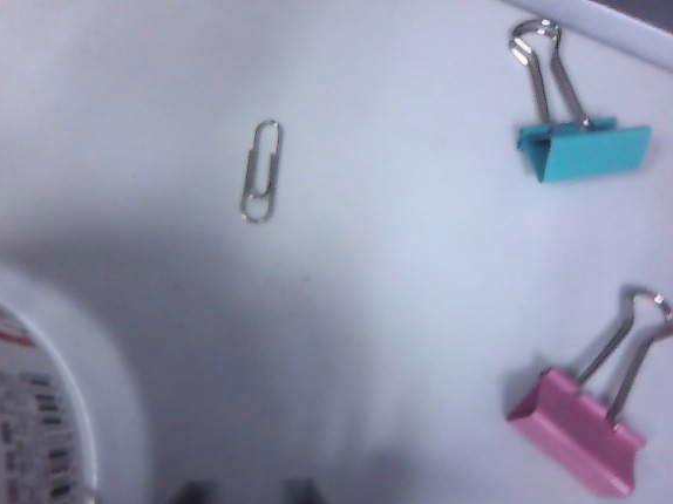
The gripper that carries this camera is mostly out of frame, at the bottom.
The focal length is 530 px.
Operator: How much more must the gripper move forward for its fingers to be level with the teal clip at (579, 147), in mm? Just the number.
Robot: 65
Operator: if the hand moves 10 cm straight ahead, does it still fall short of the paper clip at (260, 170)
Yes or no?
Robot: no
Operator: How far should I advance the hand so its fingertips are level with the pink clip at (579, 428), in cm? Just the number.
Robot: 2.2
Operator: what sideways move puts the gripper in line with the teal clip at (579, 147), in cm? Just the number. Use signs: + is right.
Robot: 7.3
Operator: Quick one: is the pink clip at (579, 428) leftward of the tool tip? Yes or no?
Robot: no
